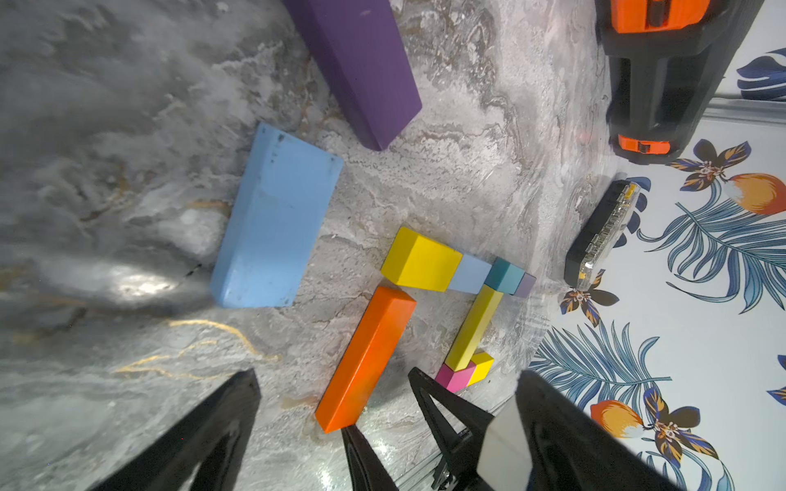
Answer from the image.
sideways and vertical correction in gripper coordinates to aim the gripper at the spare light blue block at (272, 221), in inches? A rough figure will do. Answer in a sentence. To center the spare light blue block at (272, 221) on the tool axis, the gripper moves 2 inches left and 2 inches up.
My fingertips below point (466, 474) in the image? No.
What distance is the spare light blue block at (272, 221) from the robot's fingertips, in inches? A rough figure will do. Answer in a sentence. The distance separating the spare light blue block at (272, 221) from the fingertips is 3 inches.
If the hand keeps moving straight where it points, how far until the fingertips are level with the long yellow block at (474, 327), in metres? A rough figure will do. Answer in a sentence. The approach-axis offset between the TCP and the long yellow block at (474, 327) is 0.15 metres.
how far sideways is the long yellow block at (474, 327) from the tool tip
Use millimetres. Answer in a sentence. The lateral move that lines the hand up with the long yellow block at (474, 327) is 89 millimetres right.
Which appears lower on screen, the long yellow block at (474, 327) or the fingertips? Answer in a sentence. In the photo, the fingertips appear lower than the long yellow block at (474, 327).
